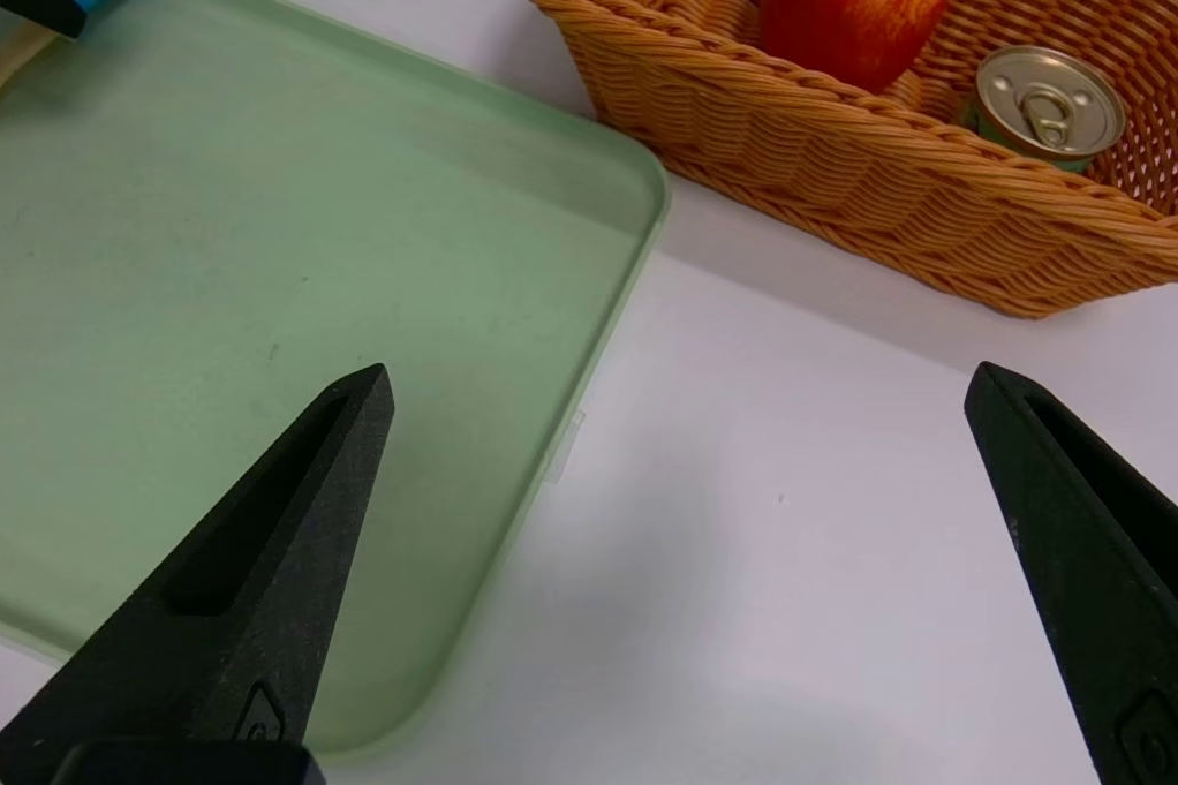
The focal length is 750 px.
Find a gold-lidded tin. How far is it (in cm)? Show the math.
Pixel: (1044, 107)
Edges: (976, 79), (1121, 133)
Size in pixels = sqrt((1121 - 976)**2 + (133 - 79)**2) = 155 px
Actual size ~ 6.5 cm
Depth = focal length * actual size / size in pixels = 750 * 6.5 / 155 = 31.5 cm
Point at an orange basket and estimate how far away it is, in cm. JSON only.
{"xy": [1028, 238], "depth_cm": 27.5}
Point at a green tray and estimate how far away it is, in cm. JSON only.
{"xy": [255, 209], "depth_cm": 29.5}
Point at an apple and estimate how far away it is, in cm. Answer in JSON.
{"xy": [854, 38], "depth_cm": 31.3}
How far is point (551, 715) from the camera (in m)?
0.228
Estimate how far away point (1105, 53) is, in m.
0.356
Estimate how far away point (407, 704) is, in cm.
22.2
